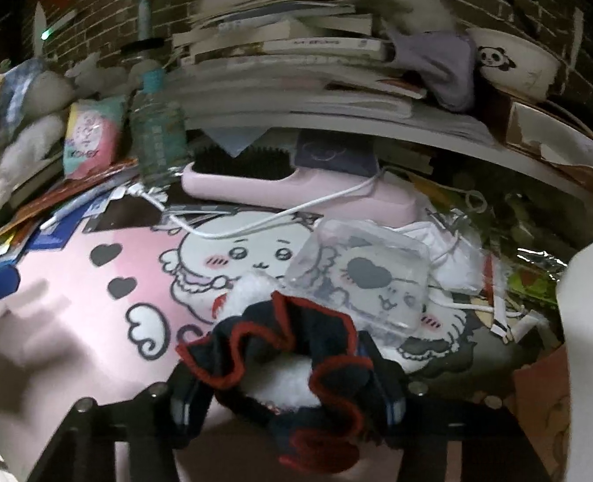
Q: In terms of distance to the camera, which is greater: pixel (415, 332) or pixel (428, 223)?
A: Pixel (428, 223).
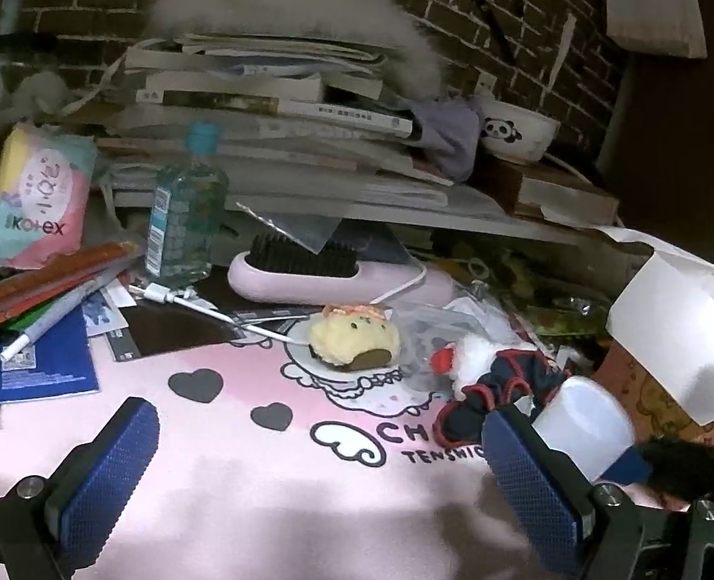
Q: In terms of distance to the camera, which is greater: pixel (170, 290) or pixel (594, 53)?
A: Pixel (594, 53).
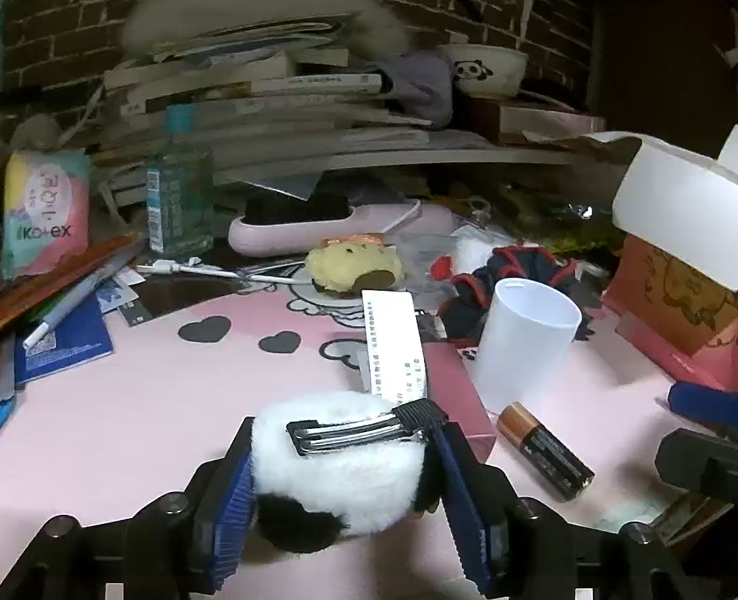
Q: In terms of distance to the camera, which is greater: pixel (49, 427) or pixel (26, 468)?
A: Pixel (49, 427).
